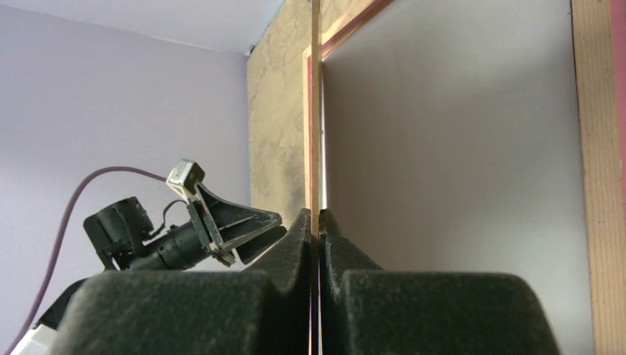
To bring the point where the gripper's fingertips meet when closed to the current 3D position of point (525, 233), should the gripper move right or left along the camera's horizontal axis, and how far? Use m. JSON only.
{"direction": "right", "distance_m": 0.134}

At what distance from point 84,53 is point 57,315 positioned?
1.752 ft

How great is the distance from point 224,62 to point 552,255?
0.768 meters

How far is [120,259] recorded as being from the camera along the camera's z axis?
1.360ft

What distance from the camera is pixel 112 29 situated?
2.201ft

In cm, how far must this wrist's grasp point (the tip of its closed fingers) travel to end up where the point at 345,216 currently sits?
24.2

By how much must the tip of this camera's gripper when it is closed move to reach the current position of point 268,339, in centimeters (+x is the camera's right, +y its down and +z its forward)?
(-0.4, 0.3, -11.2)

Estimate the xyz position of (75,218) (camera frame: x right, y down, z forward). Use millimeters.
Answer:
(-461, 67, 600)

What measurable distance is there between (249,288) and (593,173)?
8.16 inches

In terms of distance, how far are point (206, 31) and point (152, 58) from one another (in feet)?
0.443

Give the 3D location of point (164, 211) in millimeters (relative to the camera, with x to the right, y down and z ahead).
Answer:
(-324, 61, 668)

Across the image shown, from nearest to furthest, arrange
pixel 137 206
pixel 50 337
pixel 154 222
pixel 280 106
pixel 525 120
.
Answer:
1. pixel 525 120
2. pixel 50 337
3. pixel 137 206
4. pixel 280 106
5. pixel 154 222

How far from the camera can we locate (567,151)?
183 mm

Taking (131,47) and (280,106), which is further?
(131,47)

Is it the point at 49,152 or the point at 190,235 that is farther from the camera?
the point at 49,152

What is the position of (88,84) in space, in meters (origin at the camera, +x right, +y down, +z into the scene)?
(-0.464, -0.197, 0.637)

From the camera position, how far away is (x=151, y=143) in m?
0.679

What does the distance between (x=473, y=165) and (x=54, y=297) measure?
71.4 centimetres

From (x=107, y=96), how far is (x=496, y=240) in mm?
737

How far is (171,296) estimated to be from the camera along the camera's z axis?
0.032 meters

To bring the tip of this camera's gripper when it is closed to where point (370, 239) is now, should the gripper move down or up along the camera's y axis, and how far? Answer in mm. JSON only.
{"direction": "down", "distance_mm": 45}

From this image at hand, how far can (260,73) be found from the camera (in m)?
0.670

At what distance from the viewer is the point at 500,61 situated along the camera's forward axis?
0.719 ft

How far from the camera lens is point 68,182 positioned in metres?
0.602

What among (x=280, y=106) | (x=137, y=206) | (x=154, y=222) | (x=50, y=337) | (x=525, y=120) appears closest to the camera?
(x=525, y=120)

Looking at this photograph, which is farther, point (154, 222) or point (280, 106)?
point (154, 222)

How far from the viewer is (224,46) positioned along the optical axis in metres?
0.751
